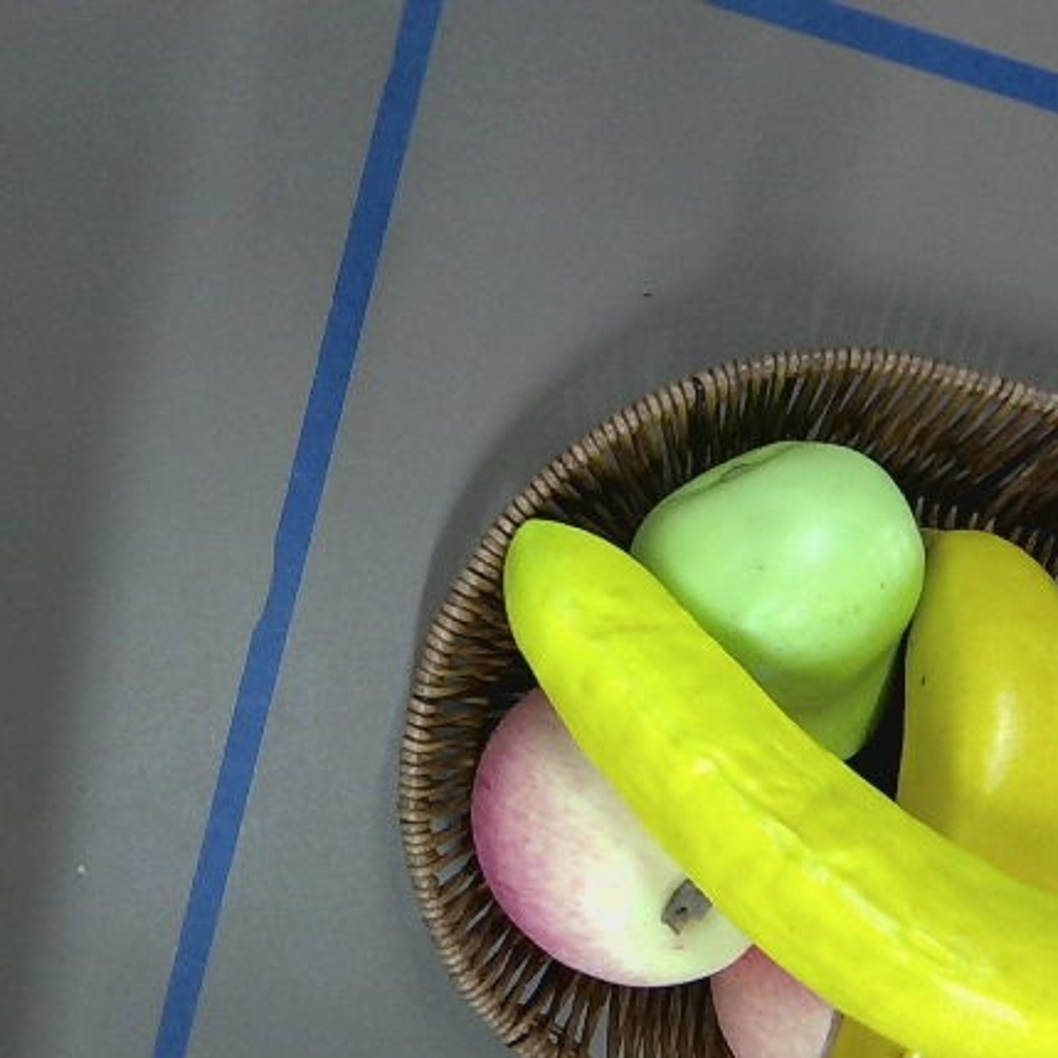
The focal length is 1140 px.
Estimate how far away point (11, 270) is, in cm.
30.9
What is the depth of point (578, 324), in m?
0.324
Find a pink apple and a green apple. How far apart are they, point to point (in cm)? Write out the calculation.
Pink apple: at (575, 852), depth ≈ 27.4 cm
Green apple: at (785, 556), depth ≈ 26.8 cm
Gap across the image ≈ 8.6 cm
Depth gap = 27.4 - 26.8 = 0.6 cm
Total distance = √(gap across the image² + depth gap²) = √(8.6² + 0.6²) = 8.6 cm
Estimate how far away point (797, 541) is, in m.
0.268
